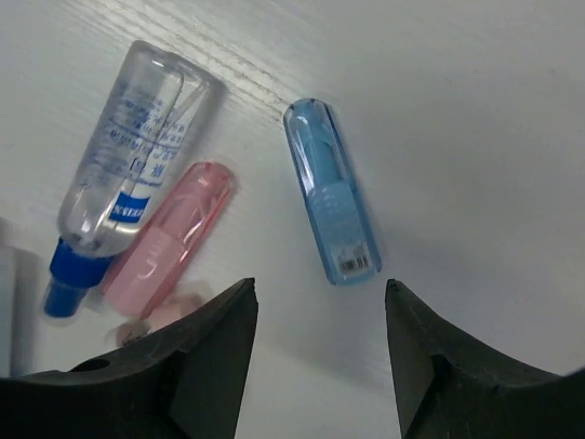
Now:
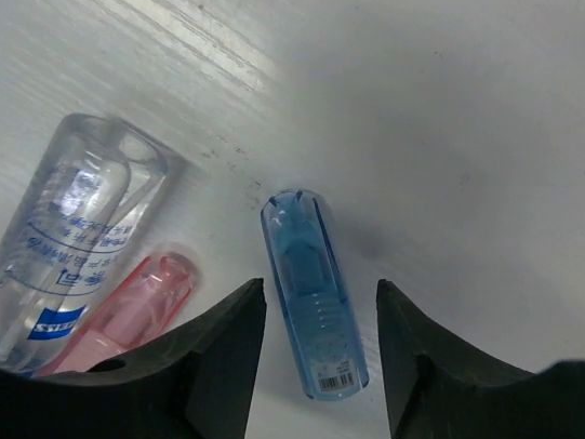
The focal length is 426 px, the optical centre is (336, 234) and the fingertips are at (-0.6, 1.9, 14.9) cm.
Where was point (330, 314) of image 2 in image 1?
[344, 202]
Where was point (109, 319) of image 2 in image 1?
[167, 217]
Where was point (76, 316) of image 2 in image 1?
[143, 204]
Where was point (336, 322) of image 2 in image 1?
[350, 210]
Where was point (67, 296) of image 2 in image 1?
[137, 183]
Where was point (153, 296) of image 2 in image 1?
[201, 195]
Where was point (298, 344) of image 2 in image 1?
[319, 229]
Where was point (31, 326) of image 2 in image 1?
[111, 208]
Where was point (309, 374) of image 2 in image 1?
[330, 259]
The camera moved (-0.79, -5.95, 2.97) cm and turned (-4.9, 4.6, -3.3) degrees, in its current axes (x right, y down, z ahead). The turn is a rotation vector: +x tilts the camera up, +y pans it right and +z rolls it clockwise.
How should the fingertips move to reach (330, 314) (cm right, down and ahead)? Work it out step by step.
Match in image 1: (344, 202)
Lens distortion: small
Without the rotation = (344, 202) rotated by (4.9, -4.6, 3.3) degrees = (313, 164)
Disparity in y = 164 - 314 = -150 px
Pixels from centre = 164 - 234 = -70 px
Depth = (focal length · move down - pixels from centre · move ahead) / disparity = (426 · (-5.95) - (-70) · 2.97) / (-150) = (-2534.7 - (-207.9)) / (-150) = -2326.8 / (-150) = 15.5 cm
Right of the camera = (x - centre x) · depth / focal length = (330 - 336) · 15.5 / 426 = -0.2 cm
Down from the camera = (y - centre y) · depth / focal length = (314 - 234) · 15.5 / 426 = 2.9 cm
Offset = (right, down, depth) - fingertips = (-0.2, 2.9, 15.5) - (-0.6, 1.9, 14.9) = (0.4, 1.0, 0.6) cm
If I closed now, would that point be between the fingertips? maybe
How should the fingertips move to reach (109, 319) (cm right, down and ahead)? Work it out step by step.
Match in image 1: (167, 217)
Lens distortion: small
Without the rotation = (167, 217) rotated by (4.9, -4.6, 3.3) degrees = (127, 168)
Disparity in y = 168 - 319 = -151 px
Pixels from centre = 168 - 234 = -66 px
Depth = (focal length · move down - pixels from centre · move ahead) / disparity = (426 · (-5.95) - (-66) · 2.97) / (-151) = (-2534.7 - (-196.02)) / (-151) = -2338.68 / (-151) = 15.5 cm
Right of the camera = (x - centre x) · depth / focal length = (109 - 336) · 15.5 / 426 = -8.3 cm
Down from the camera = (y - centre y) · depth / focal length = (319 - 234) · 15.5 / 426 = 3.1 cm
Offset = (right, down, depth) - fingertips = (-8.3, 3.1, 15.5) - (-0.6, 1.9, 14.9) = (-7.7, 1.2, 0.6) cm
If I closed now, would that point be between the fingertips? no
